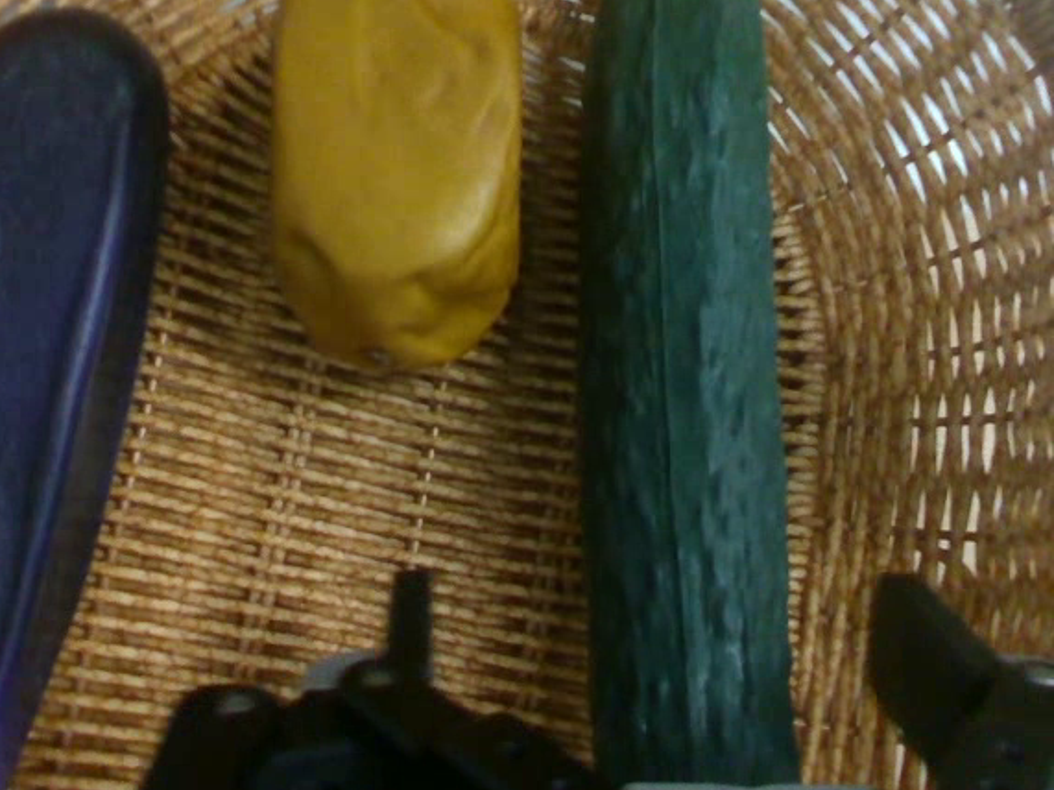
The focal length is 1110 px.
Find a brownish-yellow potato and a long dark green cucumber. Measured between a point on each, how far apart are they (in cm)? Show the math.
Brownish-yellow potato: at (401, 152), depth ≈ 19.8 cm
Long dark green cucumber: at (683, 377), depth ≈ 20.0 cm
Gap across the image ≈ 6.4 cm
Depth gap = 20.0 - 19.8 = 0.2 cm
Distance = √(gap across the image² + depth gap²) = √(6.4² + 0.2²) = 6.4 cm
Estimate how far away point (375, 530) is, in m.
0.238
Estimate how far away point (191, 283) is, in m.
0.246
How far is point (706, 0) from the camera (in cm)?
22.2
